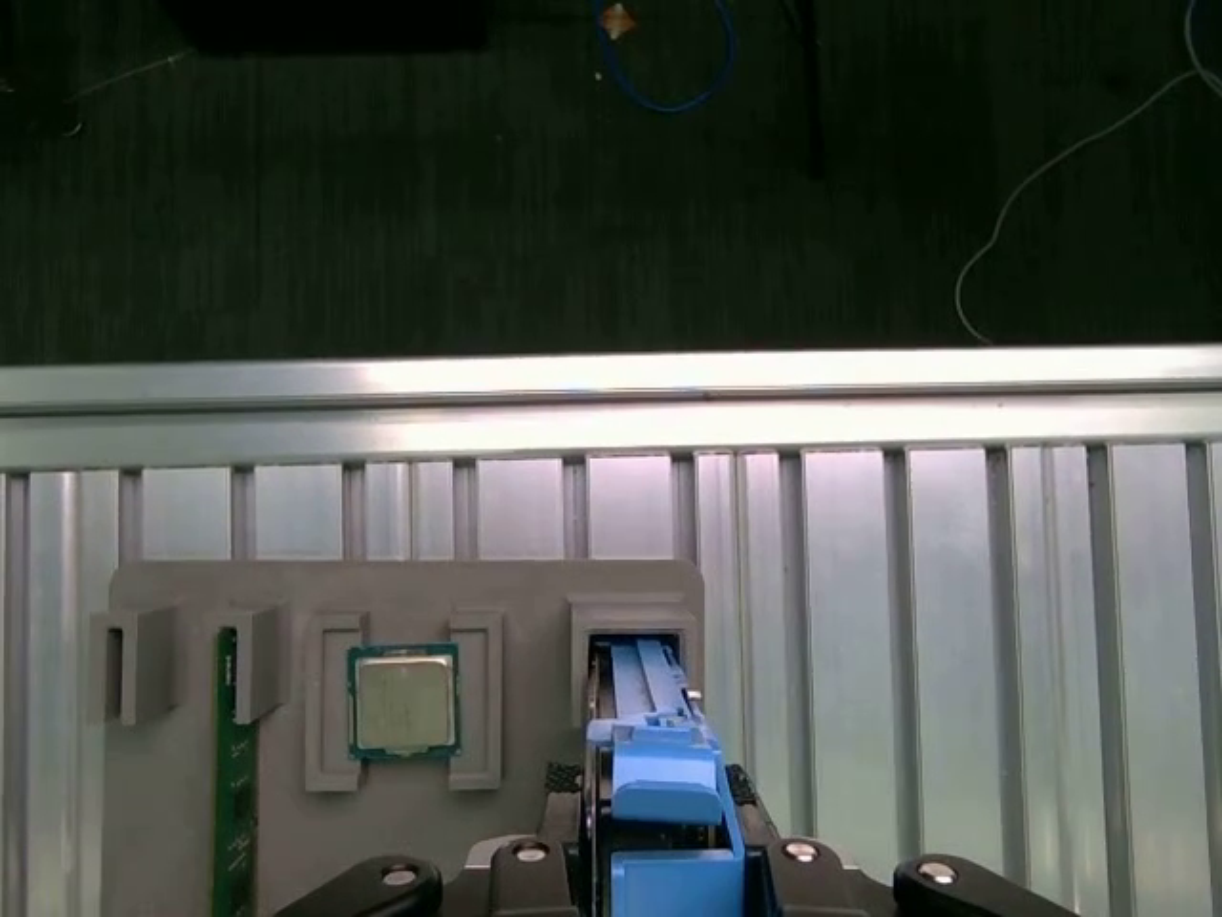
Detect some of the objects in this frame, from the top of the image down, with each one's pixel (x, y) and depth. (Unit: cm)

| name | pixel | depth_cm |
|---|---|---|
| computer processor chip | [403, 700] | 24.9 |
| green RAM module | [235, 809] | 24.3 |

